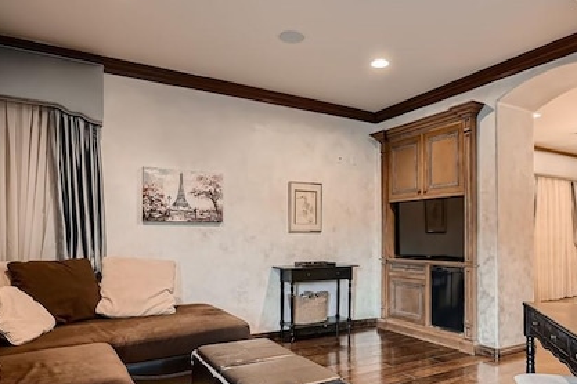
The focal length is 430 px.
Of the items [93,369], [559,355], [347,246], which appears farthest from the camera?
[347,246]

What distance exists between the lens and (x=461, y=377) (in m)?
3.20

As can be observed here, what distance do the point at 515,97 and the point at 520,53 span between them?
1.49 feet

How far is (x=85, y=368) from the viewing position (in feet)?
7.06

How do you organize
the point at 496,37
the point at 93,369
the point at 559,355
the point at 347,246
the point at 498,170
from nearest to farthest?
the point at 559,355
the point at 93,369
the point at 496,37
the point at 498,170
the point at 347,246

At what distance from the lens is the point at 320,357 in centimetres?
387

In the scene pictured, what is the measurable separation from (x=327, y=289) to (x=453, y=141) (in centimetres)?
218

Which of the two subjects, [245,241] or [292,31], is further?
[245,241]

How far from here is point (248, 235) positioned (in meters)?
4.64

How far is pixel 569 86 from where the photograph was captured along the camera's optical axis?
12.5 feet

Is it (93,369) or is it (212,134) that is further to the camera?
(212,134)

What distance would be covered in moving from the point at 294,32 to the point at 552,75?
7.22 ft

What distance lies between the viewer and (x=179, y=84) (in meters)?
4.40

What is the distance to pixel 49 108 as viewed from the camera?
382 cm

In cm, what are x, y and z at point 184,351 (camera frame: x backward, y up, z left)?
(-300, -113, 72)

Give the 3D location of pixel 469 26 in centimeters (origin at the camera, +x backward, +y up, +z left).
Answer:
(-323, 123, -136)

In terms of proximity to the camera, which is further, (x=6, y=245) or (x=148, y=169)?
(x=148, y=169)

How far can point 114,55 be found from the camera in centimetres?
402

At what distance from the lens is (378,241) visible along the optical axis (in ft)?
17.6

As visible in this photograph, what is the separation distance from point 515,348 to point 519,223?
1.22 meters

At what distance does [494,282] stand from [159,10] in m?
3.61

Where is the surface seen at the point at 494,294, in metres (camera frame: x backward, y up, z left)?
(-3.87, -0.98, -1.97)

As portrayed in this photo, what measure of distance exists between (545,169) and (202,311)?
6.31 metres
